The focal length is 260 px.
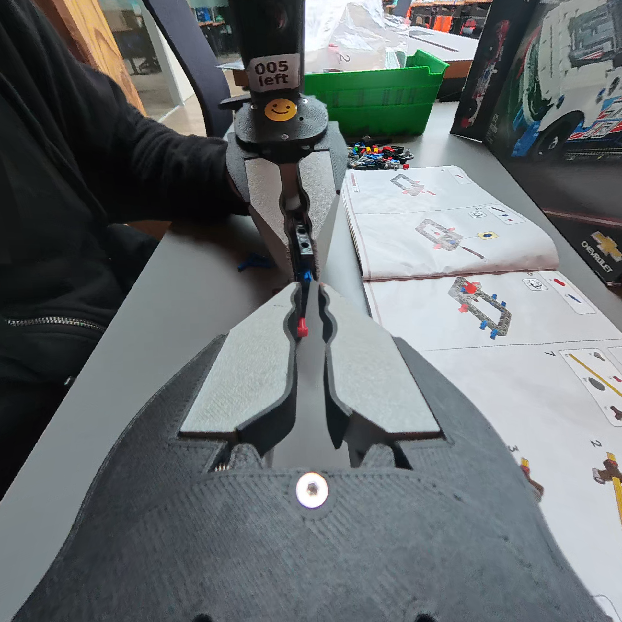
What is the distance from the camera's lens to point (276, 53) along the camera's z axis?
0.176m

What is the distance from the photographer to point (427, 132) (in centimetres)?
53.0

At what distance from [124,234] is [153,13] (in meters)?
1.050

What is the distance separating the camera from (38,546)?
14.4 centimetres

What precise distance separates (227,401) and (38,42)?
38.2 centimetres

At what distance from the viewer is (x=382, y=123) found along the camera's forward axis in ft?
1.675

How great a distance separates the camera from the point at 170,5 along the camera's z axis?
3.085 ft

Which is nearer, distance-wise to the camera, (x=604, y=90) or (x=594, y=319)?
(x=594, y=319)

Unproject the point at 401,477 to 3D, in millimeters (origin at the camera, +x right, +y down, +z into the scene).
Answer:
(18, 33, 52)

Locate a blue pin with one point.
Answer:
[305, 276]

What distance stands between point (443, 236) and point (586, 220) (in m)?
0.138

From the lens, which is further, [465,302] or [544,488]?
[465,302]

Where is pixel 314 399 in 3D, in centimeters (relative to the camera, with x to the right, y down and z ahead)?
(0.2, 6.4, 19.0)

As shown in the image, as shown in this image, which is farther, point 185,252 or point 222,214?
point 222,214

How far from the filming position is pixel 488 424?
2.60 inches

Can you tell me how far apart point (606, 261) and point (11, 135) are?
1.780 ft

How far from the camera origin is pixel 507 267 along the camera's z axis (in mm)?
256

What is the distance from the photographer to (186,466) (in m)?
0.057
